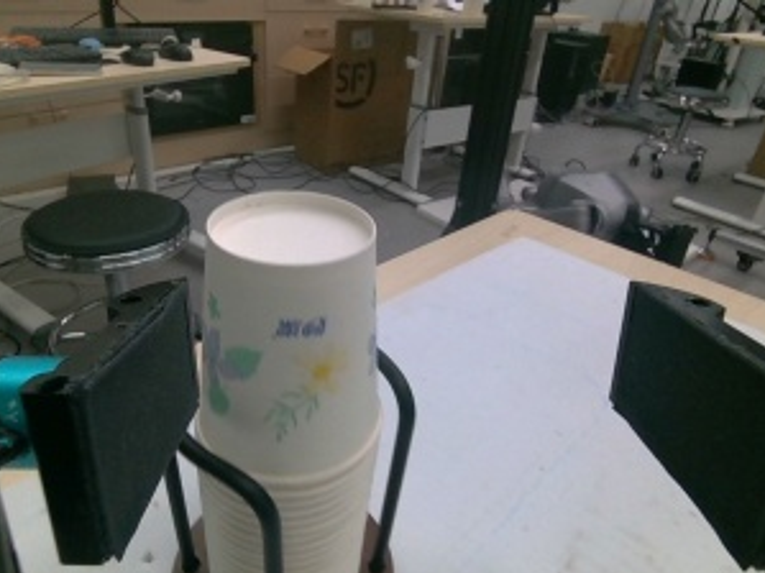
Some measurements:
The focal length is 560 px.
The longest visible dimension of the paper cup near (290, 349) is 96mm.
